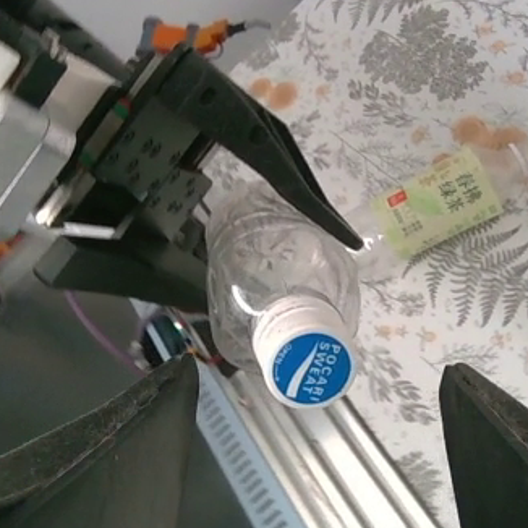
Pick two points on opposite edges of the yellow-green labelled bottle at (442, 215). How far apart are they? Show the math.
Actual span ≈ 6.1 cm
Endpoints: (420, 175), (455, 237)
Span in the image = √((455 − 420)² + (237 − 175)²) = 71 px
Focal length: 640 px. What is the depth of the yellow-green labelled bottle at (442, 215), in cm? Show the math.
Distance = focal length × actual span / span in the image = 640 × 6.1 / 71 = 55.0 cm
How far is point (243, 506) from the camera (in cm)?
56.7
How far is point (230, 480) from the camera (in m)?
0.583
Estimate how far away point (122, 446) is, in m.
0.094
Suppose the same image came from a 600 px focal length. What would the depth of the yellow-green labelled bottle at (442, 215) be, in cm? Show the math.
Distance = focal length × actual span / span in the image = 600 × 6.1 / 71 = 51.5 cm
